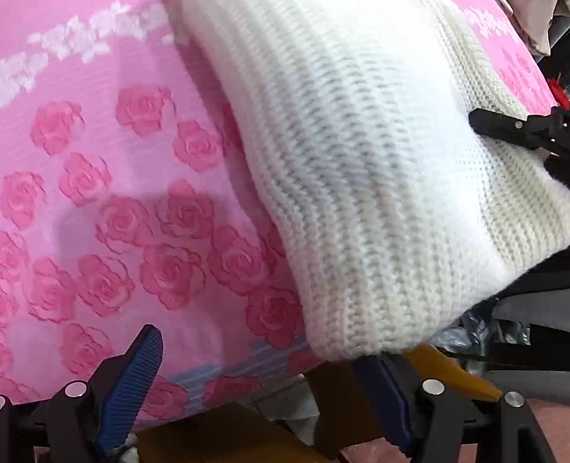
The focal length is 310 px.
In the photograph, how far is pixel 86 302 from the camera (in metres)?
0.128

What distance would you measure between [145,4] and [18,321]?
0.238 meters

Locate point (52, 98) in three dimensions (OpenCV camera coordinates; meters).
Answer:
(-0.145, -0.088, 0.141)

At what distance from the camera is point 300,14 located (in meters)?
0.113

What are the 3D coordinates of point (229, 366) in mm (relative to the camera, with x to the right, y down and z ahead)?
(-27, 69, 145)

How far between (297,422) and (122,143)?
0.866 meters

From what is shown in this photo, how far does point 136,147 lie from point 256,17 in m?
0.095

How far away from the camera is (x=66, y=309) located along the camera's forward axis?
0.123m

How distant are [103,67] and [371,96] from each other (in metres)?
0.167

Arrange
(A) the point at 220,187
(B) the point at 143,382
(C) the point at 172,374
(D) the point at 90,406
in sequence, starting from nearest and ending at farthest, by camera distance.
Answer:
(D) the point at 90,406 → (B) the point at 143,382 → (C) the point at 172,374 → (A) the point at 220,187

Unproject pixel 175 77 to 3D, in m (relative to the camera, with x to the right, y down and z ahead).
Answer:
(-0.066, -0.098, 0.166)

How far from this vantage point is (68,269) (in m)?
0.128

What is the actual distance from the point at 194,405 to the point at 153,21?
10.14 inches

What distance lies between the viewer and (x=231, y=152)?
0.166 m

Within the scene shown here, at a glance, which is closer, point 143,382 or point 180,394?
point 143,382

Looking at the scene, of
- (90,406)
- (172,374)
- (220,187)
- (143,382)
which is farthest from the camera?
(220,187)

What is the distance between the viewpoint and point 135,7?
169mm

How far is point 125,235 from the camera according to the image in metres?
0.141

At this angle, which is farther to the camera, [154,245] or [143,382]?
[154,245]

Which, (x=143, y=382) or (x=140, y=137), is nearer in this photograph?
(x=143, y=382)

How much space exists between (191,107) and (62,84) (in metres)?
0.094

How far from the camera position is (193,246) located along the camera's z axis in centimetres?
15.0

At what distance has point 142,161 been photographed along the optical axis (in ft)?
0.497
